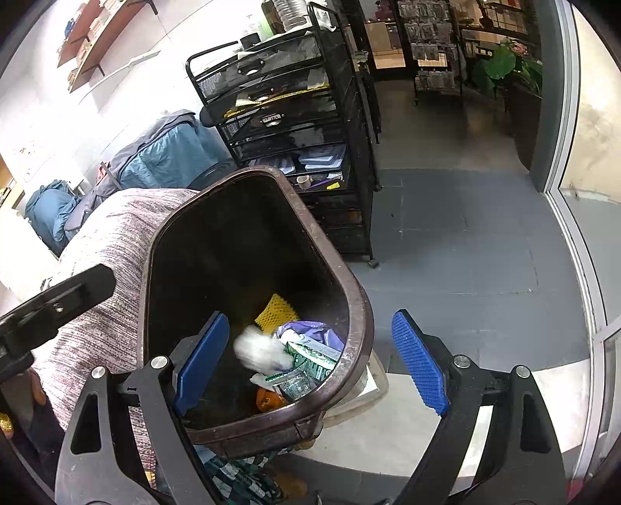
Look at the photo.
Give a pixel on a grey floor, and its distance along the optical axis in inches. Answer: (466,253), 32.0 inches
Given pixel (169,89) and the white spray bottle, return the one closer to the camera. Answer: Not in the image.
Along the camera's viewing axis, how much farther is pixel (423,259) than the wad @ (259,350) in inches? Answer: 21.8 inches.
